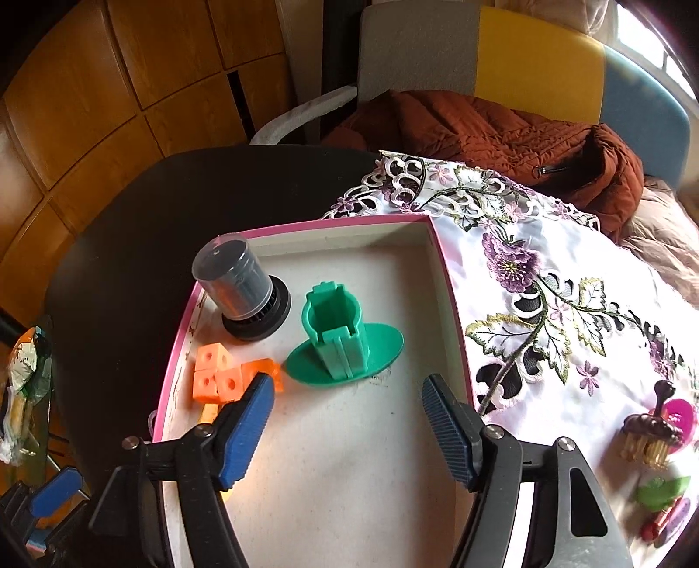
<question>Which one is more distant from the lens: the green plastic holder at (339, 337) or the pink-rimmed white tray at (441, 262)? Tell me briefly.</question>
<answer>The pink-rimmed white tray, it's more distant.</answer>
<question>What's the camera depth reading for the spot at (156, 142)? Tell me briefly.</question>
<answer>Approximately 592 millimeters.</answer>
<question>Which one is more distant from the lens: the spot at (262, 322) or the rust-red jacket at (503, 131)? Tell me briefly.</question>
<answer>That's the rust-red jacket at (503, 131).</answer>
